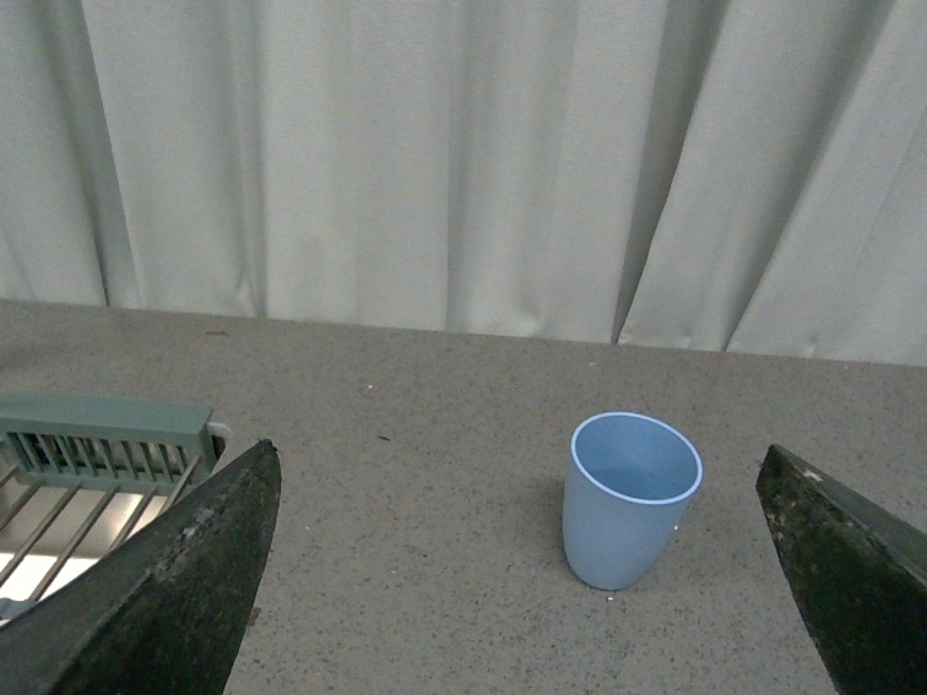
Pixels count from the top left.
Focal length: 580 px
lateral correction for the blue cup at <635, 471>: right
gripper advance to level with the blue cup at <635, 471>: 22.8 cm
